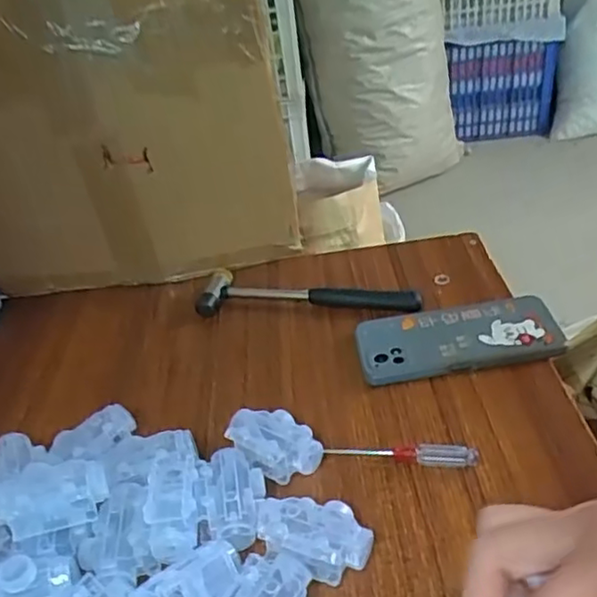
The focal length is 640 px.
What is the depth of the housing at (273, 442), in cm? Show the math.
Edge pixels: (242, 409), (310, 474)
Real span across the line of sight ≈ 6.8 cm
Span in the image = √((310 - 242)² + (474 - 409)²) = 94 px
Distance from the camera = focal length × real span / span in the image = 640 × 6.8 / 94 = 46.3 cm
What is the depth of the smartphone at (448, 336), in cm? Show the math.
Edge pixels: (358, 356), (557, 322)
Real span across the line of sight ≈ 16.9 cm
Span in the image = √((557 - 358)² + (356 - 322)²) = 202 px
Distance from the camera = focal length × real span / span in the image = 640 × 16.9 / 202 = 53.5 cm
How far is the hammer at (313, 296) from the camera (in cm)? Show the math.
Edge pixels: (196, 300), (420, 296)
Real span across the line of sight ≈ 21.4 cm
Span in the image = √((420 - 196)² + (300 - 296)²) = 224 px
Distance from the camera = focal length × real span / span in the image = 640 × 21.4 / 224 = 61.1 cm
